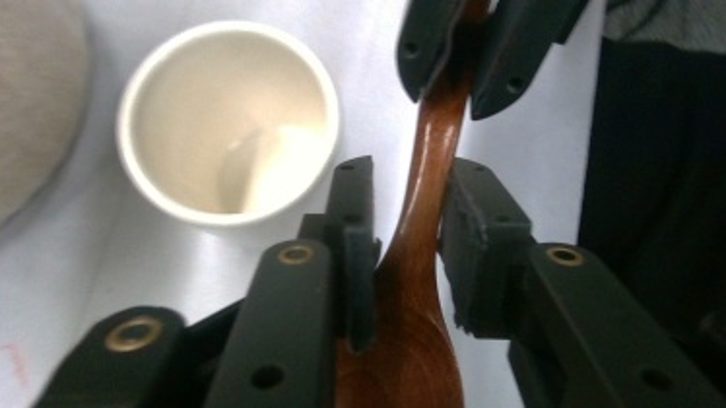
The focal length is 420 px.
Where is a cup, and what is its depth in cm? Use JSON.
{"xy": [228, 121], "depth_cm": 16.5}
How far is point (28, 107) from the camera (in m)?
0.146
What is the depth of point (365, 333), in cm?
8.4
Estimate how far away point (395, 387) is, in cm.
9.3
